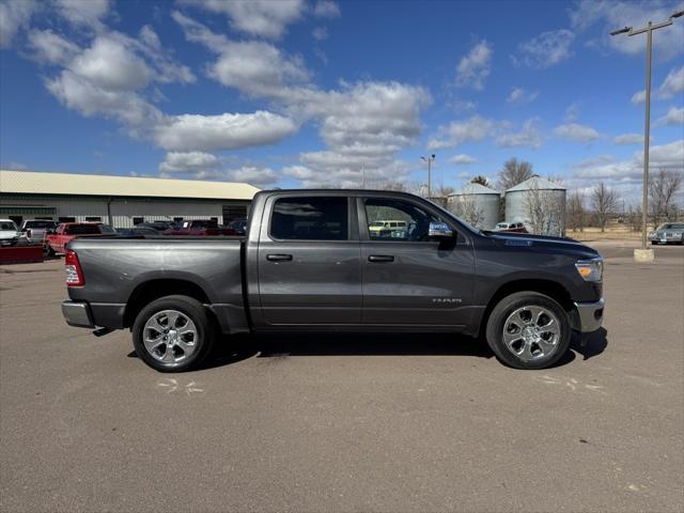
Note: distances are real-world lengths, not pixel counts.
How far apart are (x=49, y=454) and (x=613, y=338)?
21.1ft

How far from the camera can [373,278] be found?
455cm

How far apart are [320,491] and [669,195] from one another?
65.2 metres

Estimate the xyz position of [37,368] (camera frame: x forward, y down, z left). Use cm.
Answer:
(480, 125, 341)

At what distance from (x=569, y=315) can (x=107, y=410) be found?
4.71 metres

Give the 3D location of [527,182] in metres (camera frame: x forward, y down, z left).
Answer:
(44.69, -7.76, -19.37)

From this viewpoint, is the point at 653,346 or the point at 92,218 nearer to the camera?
the point at 653,346

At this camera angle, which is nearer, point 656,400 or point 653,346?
point 656,400

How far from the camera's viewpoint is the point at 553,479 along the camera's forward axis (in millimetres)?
2729

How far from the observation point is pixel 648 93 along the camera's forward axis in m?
16.1

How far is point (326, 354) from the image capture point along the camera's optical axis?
5.19m

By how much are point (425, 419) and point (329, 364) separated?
5.03 feet

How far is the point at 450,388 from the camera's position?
13.5 feet

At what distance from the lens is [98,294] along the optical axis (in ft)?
15.0

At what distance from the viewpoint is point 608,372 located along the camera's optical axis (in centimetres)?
455

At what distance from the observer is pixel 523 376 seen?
443 cm

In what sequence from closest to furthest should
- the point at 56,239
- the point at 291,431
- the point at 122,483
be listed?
1. the point at 122,483
2. the point at 291,431
3. the point at 56,239

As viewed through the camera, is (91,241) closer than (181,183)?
Yes

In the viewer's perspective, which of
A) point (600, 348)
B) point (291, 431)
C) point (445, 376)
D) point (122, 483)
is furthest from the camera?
point (600, 348)

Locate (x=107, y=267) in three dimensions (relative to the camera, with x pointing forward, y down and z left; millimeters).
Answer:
(4547, 119, 2494)

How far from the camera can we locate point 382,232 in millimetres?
4688

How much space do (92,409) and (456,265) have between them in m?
3.71

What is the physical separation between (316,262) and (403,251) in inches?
36.4
